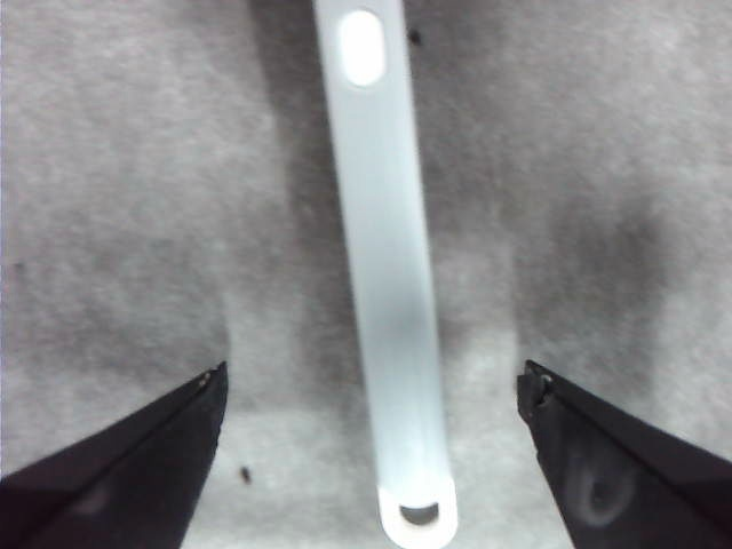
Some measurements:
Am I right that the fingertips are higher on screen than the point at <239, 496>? yes
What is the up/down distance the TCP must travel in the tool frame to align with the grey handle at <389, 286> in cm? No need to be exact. 3 centimeters up
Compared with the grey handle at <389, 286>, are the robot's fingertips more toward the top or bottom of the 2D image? bottom
